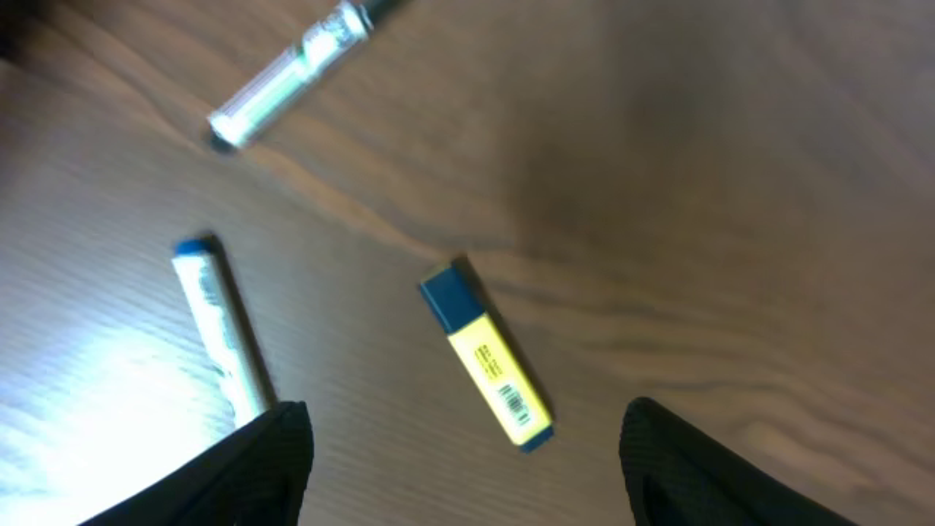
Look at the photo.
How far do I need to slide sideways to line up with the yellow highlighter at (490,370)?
Right 1.4 centimeters
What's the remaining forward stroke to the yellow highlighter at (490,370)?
13.9 centimeters
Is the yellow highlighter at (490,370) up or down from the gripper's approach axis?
Down
